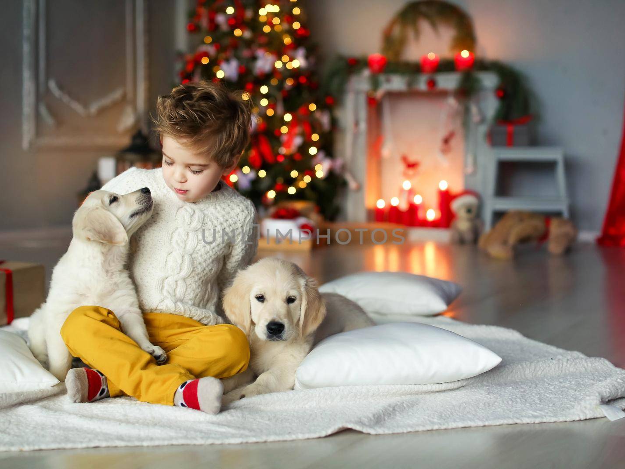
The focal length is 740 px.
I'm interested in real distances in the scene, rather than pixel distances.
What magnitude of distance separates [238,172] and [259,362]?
3776 mm

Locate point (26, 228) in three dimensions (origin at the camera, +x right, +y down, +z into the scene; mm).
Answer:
(-2102, -42, 5427)

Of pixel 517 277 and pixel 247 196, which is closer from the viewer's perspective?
pixel 517 277

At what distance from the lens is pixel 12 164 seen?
207 inches

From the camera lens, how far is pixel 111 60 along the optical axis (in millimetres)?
5954

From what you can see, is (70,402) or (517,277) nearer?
(70,402)

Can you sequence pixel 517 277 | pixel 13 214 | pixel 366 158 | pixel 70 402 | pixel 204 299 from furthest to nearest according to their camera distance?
pixel 366 158, pixel 13 214, pixel 517 277, pixel 204 299, pixel 70 402

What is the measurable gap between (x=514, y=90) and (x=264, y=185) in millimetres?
2168

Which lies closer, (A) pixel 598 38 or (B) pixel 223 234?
(B) pixel 223 234

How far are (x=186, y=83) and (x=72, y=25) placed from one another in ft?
12.9

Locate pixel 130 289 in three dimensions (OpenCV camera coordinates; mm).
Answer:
(-476, 144, 1933)

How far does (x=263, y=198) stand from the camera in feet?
18.9

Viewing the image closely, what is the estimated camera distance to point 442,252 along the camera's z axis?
5127 mm

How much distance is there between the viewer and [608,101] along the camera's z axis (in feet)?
19.7

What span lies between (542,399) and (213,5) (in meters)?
4.74

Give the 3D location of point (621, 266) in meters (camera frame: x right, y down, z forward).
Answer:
(1.88, 0.19, 4.56)

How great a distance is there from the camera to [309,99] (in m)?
5.84

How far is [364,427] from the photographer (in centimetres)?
164

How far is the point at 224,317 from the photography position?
2.22 metres

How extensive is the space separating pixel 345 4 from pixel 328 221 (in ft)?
6.43

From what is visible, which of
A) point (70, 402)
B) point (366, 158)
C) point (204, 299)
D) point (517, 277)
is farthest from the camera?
point (366, 158)

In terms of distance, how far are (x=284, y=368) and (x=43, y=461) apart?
2.26 feet

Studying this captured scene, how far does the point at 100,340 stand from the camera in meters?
1.73
